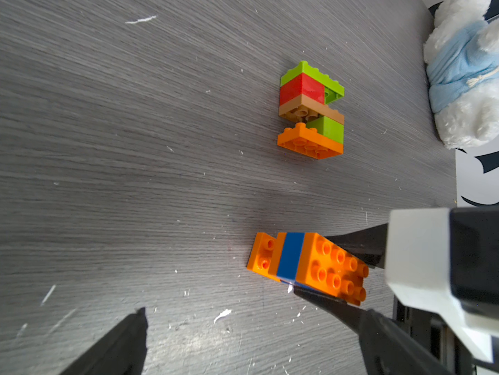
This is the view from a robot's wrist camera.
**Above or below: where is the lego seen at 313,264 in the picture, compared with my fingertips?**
above

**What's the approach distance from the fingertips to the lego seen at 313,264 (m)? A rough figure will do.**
0.05m

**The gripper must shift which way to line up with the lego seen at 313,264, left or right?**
right

